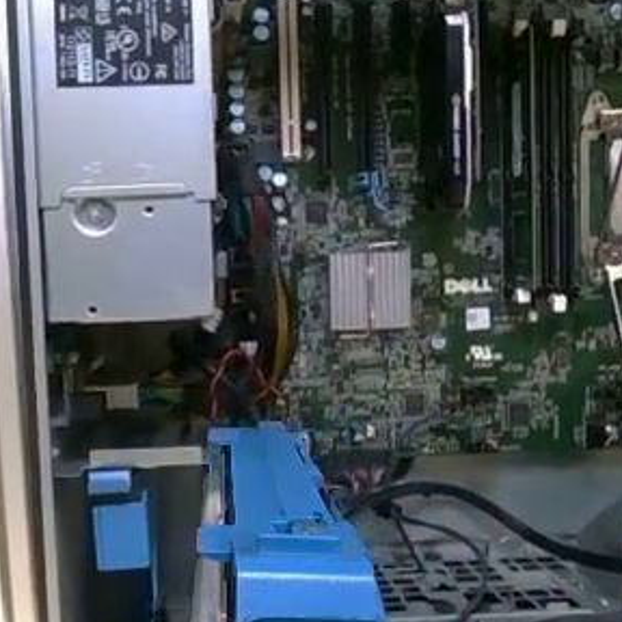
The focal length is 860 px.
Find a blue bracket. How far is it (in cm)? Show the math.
Pixel: (122, 530)
Edge pixels: (114, 469), (124, 568)
Size in the image = sqrt((124 - 114)**2 + (568 - 469)**2) = 100 px
Physical size ~ 4.1 cm
Distance from the camera = focal length * physical size / size in the image = 860 * 4.1 / 100 = 35.3 cm
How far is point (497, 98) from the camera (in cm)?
46.7
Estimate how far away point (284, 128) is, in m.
0.457
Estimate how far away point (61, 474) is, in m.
0.342
